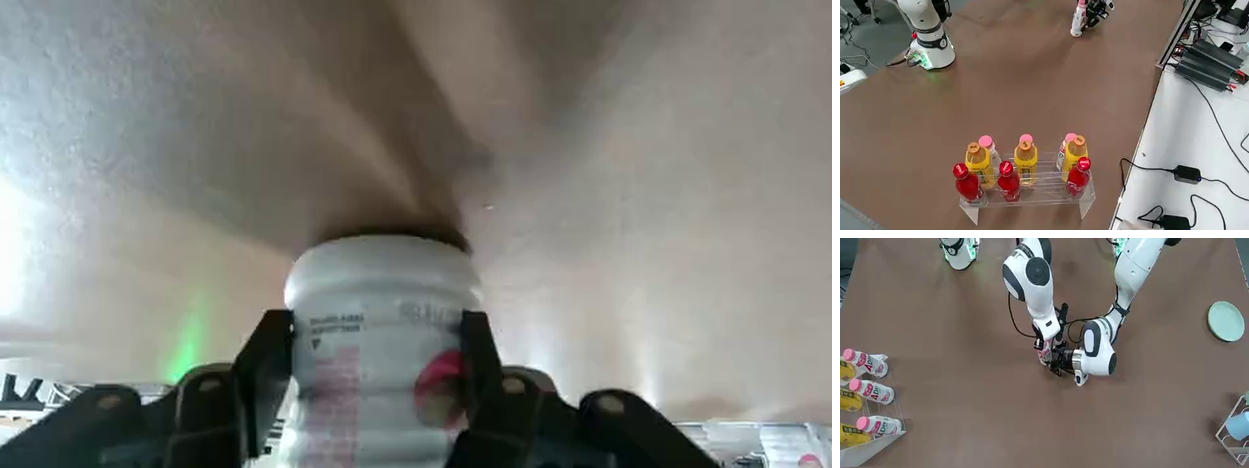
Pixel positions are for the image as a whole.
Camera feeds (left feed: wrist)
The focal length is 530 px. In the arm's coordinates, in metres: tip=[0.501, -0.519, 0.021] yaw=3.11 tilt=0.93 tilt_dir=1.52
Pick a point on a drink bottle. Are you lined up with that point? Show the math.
Drink bottle: at (378, 373)
Where the gripper would land if lowered vertically: (383, 244)
Offset right in the picture ≈ 0.002 m
Offset up in the picture ≈ 0.025 m (as if seen from straight overhead; perspective puts the point's pixel below the landing spot)
Picture right, in the arm's axes = (cos(yaw), sin(yaw)) = (cos(3.11), sin(3.11)) = (-1.000, 0.032)
Picture up, in the arm's axes = (-sin(yaw), cos(yaw)) = (-0.032, -1.000)
Move = offset right × picture right + offset up × picture up = 0.002 × (-1.000, 0.032) + 0.025 × (-0.032, -1.000) = (-0.003, -0.025) m
New position = tip + move = (0.501, -0.519) + (-0.003, -0.025) = (0.498, -0.544) m
Distance to move = √((-0.003)² + (-0.025)²) = 0.025 m
Lined up (within 0.02 m)? 0.025 ≥ 0.02, so no
